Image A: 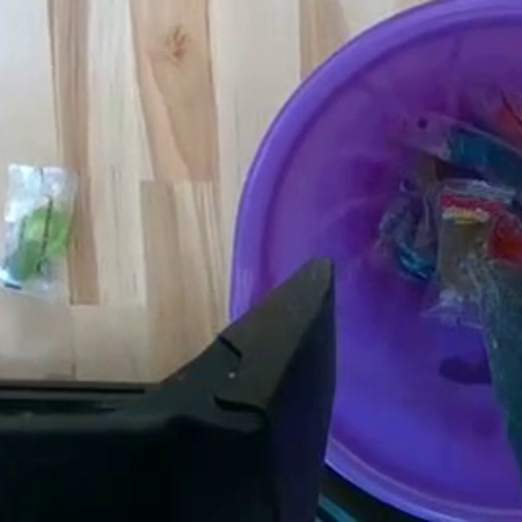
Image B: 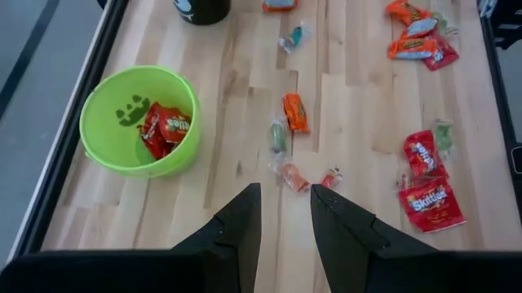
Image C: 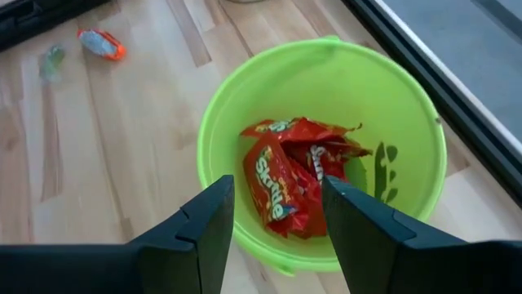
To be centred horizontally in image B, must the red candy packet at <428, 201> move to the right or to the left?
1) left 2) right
1
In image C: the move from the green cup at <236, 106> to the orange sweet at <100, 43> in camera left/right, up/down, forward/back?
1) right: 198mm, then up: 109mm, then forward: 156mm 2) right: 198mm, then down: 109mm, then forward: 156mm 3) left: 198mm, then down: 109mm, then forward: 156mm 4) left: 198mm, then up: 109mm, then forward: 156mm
4
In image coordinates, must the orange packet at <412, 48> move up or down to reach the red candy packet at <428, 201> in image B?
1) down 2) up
1
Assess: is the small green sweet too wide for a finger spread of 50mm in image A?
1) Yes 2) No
2
